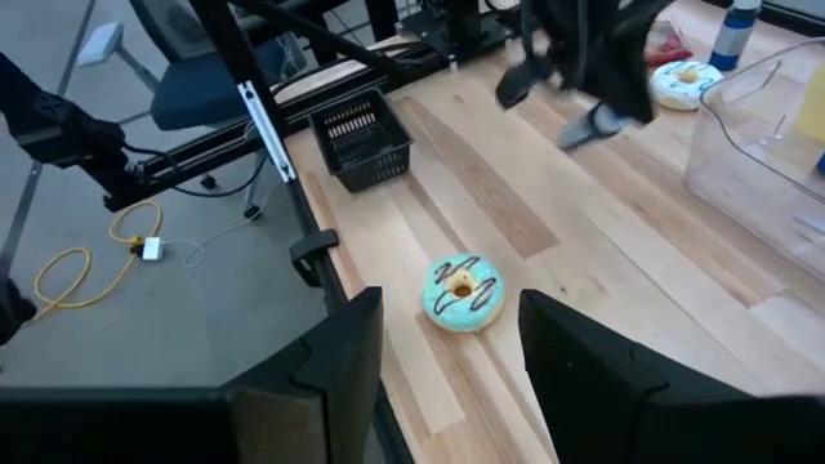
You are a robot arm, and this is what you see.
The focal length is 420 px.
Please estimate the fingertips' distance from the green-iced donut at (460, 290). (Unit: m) 0.309 m
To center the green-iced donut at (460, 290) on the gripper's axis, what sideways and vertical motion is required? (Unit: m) right by 0.035 m, down by 0.142 m
